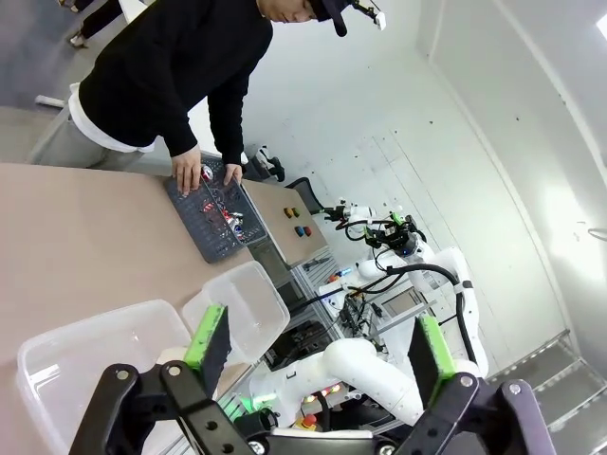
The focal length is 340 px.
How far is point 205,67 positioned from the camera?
794mm

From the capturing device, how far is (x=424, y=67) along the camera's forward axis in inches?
113.91

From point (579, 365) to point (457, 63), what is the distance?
2.975 metres

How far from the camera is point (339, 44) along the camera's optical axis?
2.469 meters

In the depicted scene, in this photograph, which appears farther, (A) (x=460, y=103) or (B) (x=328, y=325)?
(A) (x=460, y=103)

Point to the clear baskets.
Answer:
(238, 307)

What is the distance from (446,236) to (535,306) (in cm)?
121.2

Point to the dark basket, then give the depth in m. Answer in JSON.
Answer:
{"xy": [211, 223], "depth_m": 0.926}

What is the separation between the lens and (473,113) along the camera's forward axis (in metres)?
2.728

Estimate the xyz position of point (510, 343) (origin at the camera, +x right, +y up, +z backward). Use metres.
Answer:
(2.083, -1.116, -2.901)

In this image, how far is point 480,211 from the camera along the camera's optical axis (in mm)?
2898

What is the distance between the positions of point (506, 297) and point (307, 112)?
2649 millimetres

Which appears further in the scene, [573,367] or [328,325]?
[573,367]

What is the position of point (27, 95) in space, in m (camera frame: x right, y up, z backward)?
(-1.647, 0.822, -1.460)

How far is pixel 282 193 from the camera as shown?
2.488 meters

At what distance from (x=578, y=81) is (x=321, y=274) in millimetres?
2009

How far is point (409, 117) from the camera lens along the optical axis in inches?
117.57

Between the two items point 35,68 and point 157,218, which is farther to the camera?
point 35,68

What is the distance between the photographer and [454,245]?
9.802 ft
